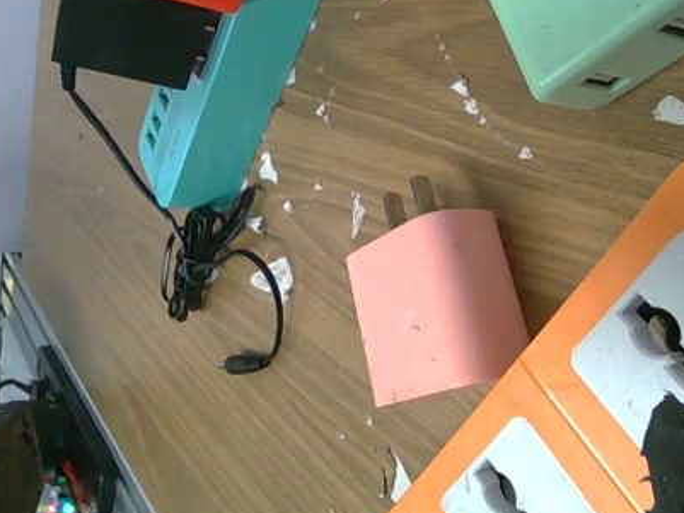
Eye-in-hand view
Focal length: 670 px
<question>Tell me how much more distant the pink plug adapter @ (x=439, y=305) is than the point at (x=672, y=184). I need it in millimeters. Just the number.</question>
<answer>51</answer>
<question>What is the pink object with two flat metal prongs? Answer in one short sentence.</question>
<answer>It is a plug-in power adapter.</answer>
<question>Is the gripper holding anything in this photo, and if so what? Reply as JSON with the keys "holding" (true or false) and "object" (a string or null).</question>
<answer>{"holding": false, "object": null}</answer>
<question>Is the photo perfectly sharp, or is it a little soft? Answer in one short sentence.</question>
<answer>The photo is a little soft, with fine details slightly blurred.</answer>
